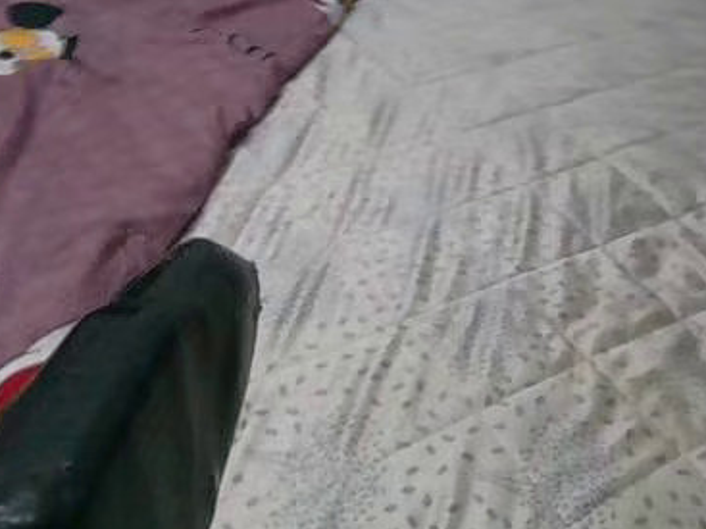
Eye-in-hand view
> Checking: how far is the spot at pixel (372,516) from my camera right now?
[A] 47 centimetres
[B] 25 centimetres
A
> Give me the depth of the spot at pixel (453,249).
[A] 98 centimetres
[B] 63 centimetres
B
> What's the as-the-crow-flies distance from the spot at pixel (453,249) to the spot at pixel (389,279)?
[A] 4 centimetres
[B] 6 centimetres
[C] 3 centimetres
B
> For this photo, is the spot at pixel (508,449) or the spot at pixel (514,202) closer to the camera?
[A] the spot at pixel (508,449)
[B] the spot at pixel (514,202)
A
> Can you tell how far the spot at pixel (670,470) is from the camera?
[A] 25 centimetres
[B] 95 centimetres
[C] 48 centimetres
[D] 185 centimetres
C
